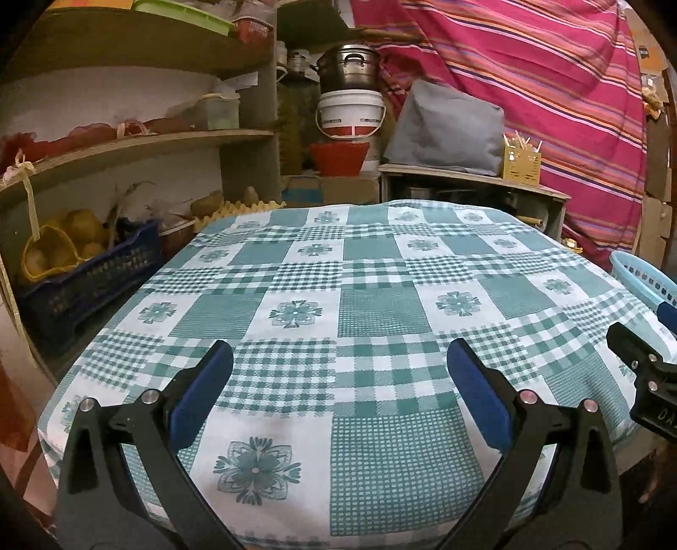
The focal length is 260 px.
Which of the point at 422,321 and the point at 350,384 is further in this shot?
the point at 422,321

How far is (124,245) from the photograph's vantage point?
0.356 m

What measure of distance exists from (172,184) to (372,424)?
877 mm

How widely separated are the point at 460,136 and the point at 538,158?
318 mm

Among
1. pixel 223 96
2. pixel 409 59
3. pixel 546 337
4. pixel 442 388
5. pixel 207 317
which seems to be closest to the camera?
pixel 442 388

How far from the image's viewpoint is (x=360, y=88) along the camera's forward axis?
0.911 m

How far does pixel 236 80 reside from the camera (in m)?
0.716

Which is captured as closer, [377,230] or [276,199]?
[377,230]

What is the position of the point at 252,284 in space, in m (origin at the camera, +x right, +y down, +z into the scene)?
(-0.098, 0.018, 0.289)

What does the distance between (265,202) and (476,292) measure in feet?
2.700

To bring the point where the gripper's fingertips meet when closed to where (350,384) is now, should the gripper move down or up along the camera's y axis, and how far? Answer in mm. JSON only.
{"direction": "down", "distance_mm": 42}

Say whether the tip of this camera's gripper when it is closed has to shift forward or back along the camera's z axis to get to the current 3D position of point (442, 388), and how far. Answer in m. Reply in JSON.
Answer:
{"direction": "forward", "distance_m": 0.022}

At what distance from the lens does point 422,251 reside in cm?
35.7

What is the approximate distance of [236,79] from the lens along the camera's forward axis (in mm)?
715

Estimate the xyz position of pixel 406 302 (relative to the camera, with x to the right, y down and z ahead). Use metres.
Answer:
(0.066, 0.032, 0.249)

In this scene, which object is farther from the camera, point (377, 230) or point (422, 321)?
point (377, 230)

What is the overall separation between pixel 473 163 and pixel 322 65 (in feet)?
2.520

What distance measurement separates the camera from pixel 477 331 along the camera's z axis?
20.1 cm

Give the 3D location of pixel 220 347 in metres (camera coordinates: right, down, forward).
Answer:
(-0.050, 0.034, 0.100)

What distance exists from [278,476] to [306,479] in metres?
0.015

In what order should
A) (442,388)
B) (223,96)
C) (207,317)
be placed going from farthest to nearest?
(223,96)
(207,317)
(442,388)

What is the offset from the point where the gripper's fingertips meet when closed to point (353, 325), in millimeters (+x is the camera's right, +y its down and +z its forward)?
(13, 13, 90)

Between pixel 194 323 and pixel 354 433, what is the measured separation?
0.595ft

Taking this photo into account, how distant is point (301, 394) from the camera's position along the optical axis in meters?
0.155

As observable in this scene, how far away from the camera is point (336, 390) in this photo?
0.517ft

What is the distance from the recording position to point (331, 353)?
189 millimetres

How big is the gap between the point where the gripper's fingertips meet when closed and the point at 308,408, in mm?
56
